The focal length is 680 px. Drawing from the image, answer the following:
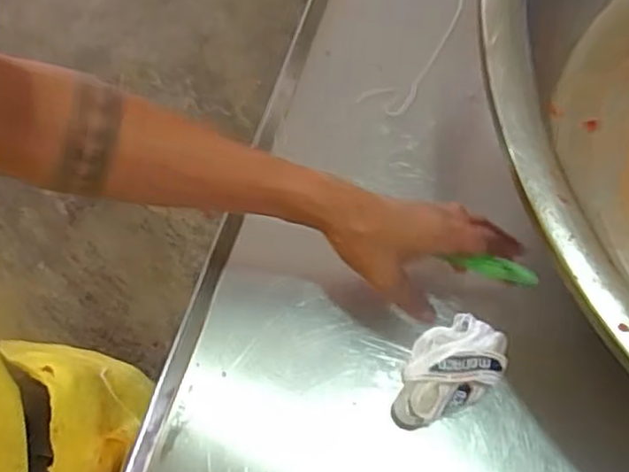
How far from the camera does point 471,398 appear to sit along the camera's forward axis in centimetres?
55.8

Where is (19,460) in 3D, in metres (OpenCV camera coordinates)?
(-0.169, 0.128, 0.386)

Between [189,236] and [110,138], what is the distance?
1.113 metres

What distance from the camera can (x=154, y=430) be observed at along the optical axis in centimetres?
57.5

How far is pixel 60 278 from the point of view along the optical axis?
1.437 m

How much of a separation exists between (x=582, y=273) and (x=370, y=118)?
0.361 meters

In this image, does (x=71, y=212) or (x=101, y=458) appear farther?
(x=71, y=212)

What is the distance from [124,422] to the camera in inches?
23.75

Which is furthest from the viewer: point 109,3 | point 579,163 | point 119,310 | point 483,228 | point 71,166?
point 109,3

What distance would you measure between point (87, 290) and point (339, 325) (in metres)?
0.966

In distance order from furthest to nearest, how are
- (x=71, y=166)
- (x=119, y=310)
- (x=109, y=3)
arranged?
(x=109, y=3) → (x=119, y=310) → (x=71, y=166)

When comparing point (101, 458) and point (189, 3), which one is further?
point (189, 3)

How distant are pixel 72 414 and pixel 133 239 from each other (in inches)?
41.78

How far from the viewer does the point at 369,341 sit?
1.986 ft

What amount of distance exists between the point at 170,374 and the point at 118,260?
0.995 metres

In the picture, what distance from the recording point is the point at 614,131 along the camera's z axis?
2.192 feet

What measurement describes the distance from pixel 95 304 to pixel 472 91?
1015mm

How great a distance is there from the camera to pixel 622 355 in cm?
37.9

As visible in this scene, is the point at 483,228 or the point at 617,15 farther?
the point at 617,15

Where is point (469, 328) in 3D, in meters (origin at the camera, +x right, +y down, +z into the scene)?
(0.134, 0.080, 0.585)

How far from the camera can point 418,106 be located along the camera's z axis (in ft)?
2.273

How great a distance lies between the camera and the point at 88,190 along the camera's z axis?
44.9 centimetres

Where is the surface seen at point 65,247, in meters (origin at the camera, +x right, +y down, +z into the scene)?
(-0.540, 0.025, 1.463)
